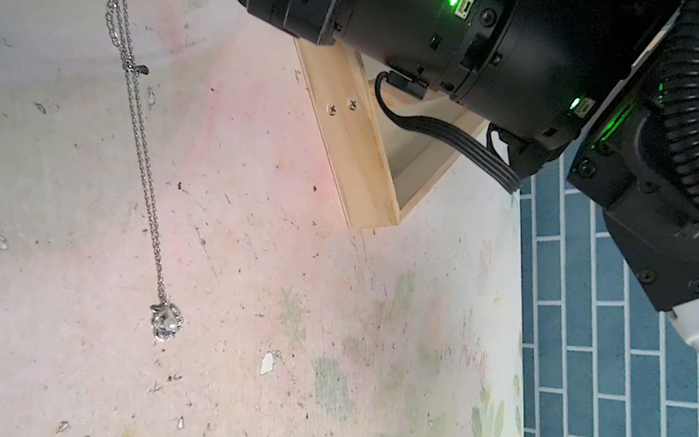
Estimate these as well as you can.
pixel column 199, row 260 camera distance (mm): 230
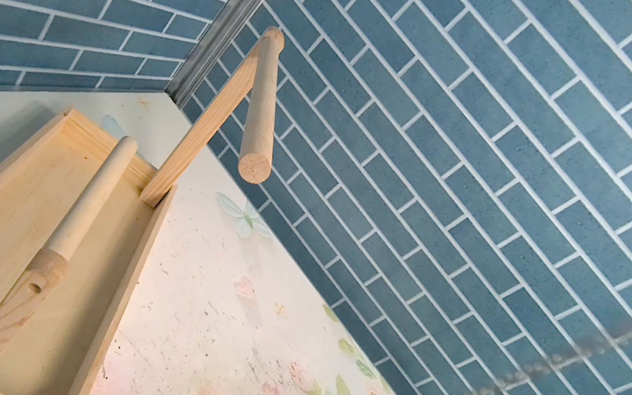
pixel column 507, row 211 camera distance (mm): 607
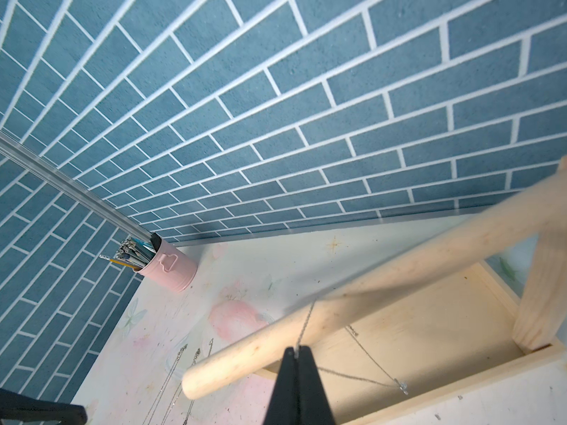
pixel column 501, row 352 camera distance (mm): 251
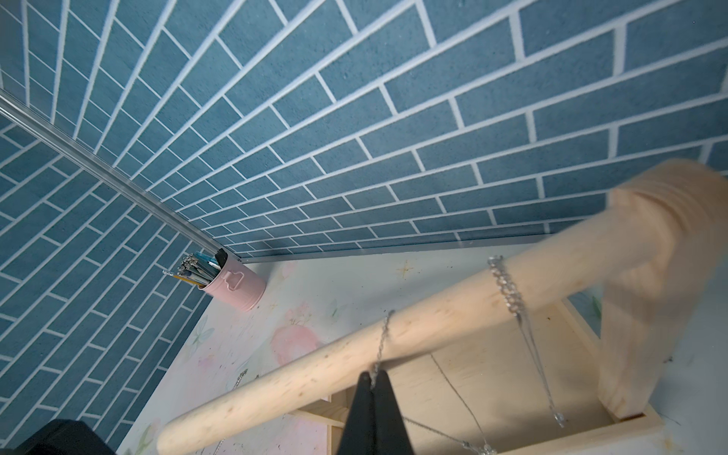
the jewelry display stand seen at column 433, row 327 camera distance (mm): 92
